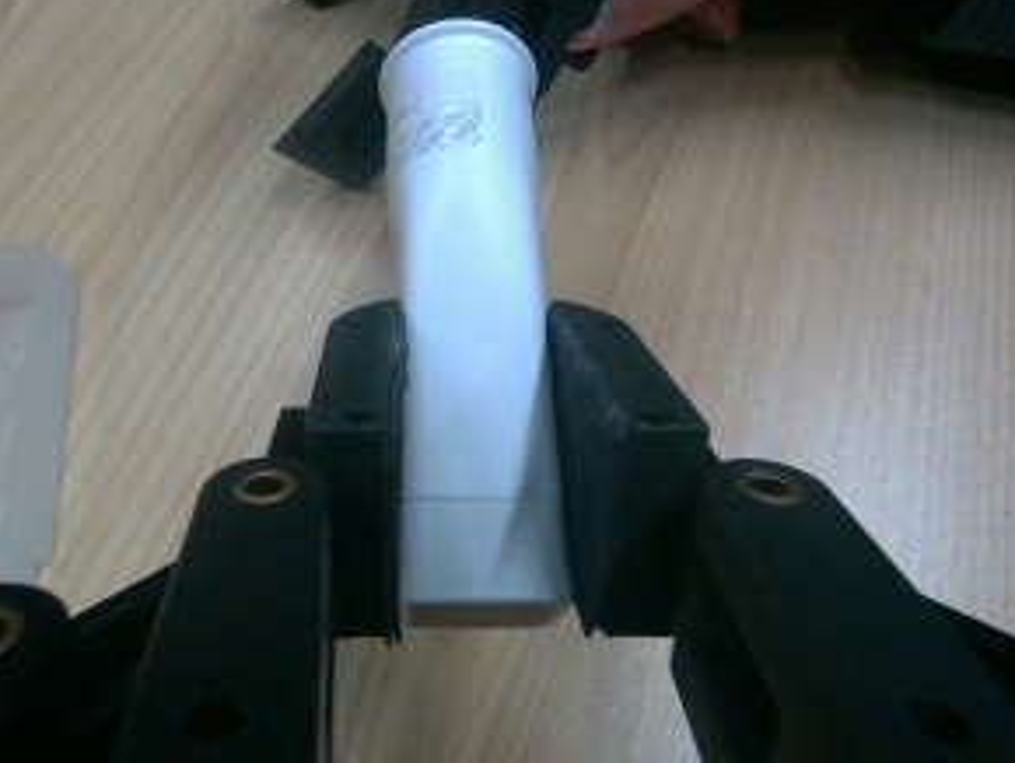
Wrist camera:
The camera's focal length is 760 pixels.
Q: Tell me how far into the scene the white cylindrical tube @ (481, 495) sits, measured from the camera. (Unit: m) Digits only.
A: 0.09
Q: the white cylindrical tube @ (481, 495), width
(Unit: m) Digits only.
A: 0.02
